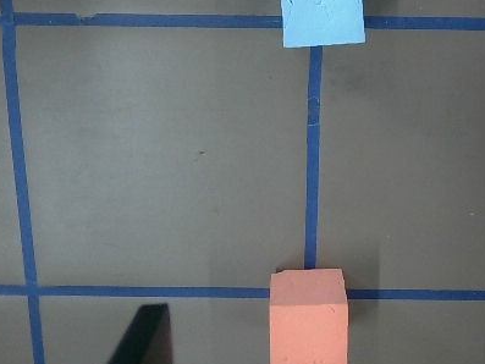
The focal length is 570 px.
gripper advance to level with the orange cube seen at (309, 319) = 0.265 m
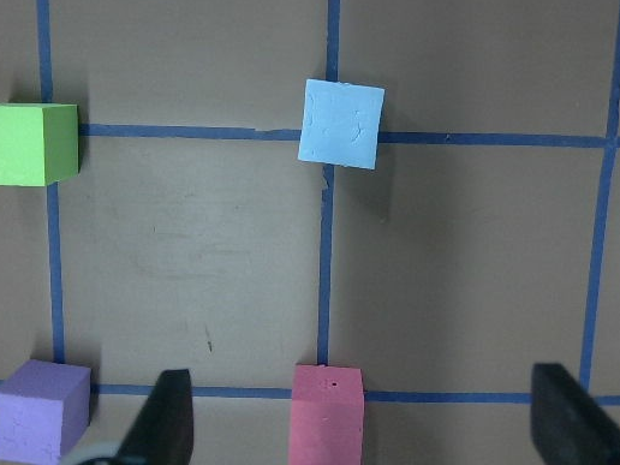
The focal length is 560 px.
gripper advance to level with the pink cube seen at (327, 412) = 0.271 m
